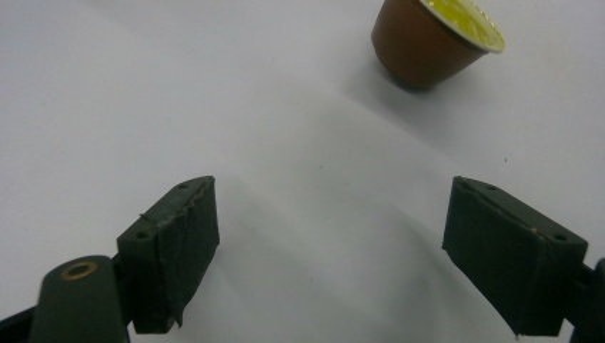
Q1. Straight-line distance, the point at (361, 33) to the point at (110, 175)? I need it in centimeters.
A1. distance from the point at (361, 33) to the point at (110, 175) is roughly 13.4 cm

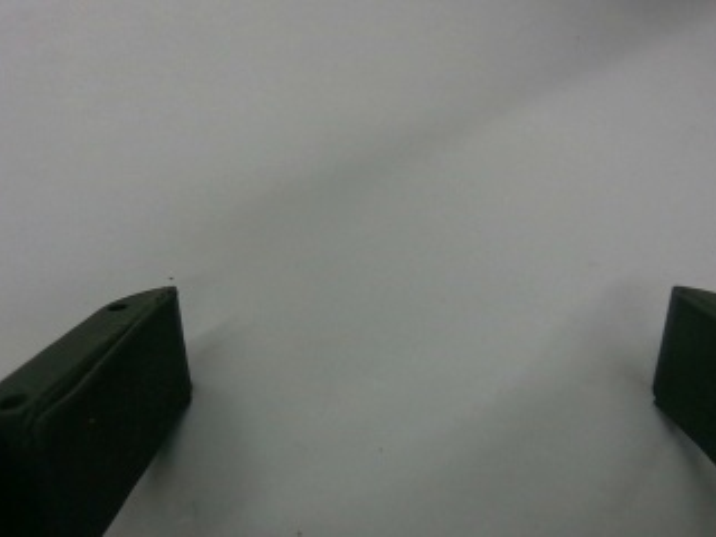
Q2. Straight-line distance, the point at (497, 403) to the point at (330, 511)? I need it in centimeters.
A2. distance from the point at (497, 403) to the point at (330, 511) is roughly 3.9 cm

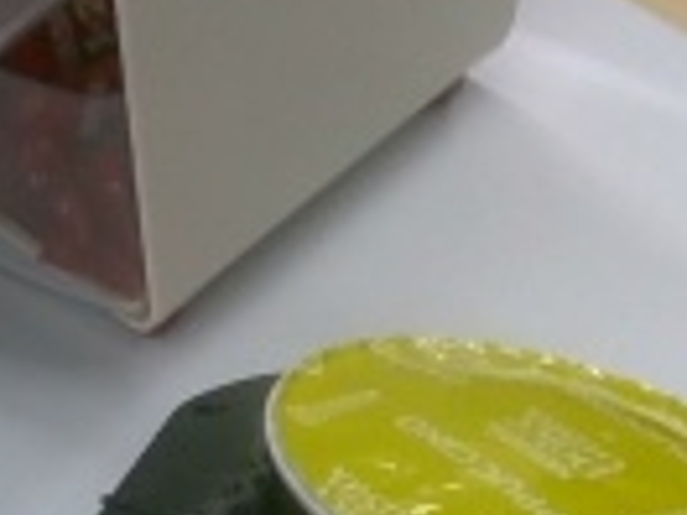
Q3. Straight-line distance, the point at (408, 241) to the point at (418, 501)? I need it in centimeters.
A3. distance from the point at (408, 241) to the point at (418, 501) is roughly 23.3 cm

